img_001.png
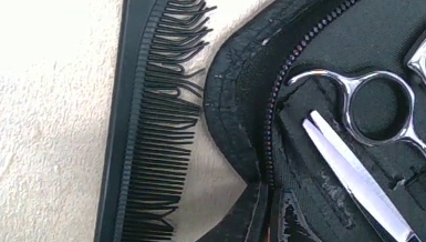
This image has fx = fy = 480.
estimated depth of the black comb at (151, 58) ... 13.4 cm
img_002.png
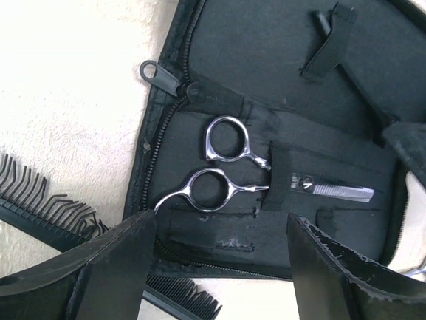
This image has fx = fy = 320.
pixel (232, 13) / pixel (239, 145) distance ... 6.8 cm
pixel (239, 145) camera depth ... 18.2 cm
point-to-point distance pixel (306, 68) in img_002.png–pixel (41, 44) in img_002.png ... 13.3 cm
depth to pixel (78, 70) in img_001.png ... 13.2 cm
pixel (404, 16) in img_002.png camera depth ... 18.1 cm
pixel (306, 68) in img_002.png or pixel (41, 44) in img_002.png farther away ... Pixel (306, 68) in img_002.png
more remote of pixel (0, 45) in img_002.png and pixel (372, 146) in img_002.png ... Pixel (372, 146) in img_002.png
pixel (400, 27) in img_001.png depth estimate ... 13.8 cm
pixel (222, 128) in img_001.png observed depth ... 14.1 cm
